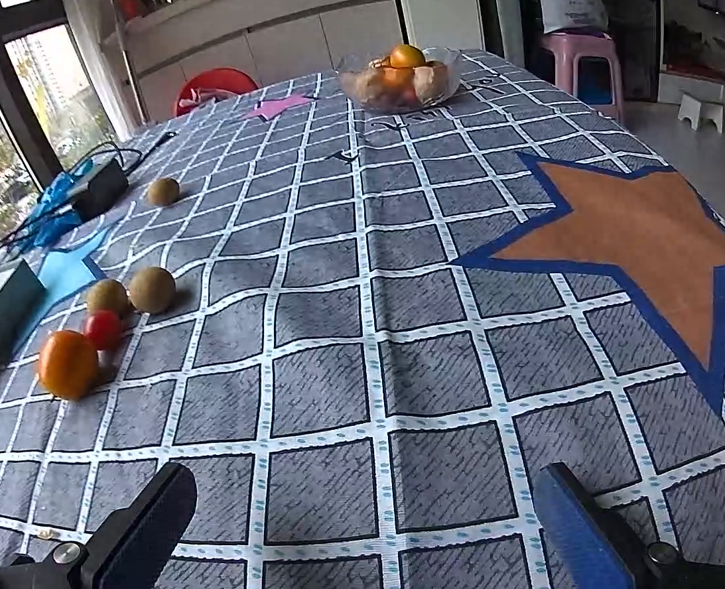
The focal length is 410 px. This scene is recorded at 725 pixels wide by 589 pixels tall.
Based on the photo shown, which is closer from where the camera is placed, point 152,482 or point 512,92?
point 152,482

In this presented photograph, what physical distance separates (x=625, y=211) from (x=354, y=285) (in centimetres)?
15.2

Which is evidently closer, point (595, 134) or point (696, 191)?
point (696, 191)

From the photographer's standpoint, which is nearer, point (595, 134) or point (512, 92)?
point (595, 134)

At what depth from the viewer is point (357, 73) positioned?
0.344m

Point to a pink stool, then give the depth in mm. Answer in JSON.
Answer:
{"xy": [586, 64], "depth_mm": 1272}

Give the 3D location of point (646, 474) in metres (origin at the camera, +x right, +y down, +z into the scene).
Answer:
(0.090, 0.053, 0.097)

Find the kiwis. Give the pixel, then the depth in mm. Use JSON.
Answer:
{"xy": [152, 290], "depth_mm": 198}

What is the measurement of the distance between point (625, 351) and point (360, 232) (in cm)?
14.4

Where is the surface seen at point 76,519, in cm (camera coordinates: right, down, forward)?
(-12.2, 9.0, 12.1)

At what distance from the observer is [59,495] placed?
0.431ft

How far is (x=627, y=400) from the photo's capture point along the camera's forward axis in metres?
0.117

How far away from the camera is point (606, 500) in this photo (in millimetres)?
96

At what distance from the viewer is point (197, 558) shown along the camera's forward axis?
0.106 m

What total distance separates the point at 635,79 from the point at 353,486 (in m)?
2.345

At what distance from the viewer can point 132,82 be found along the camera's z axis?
4.169 feet

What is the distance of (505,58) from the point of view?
4.281 feet

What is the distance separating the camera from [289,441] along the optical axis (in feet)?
0.445

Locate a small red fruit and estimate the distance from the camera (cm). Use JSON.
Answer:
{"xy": [103, 327], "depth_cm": 19.1}

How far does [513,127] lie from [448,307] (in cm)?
20.0
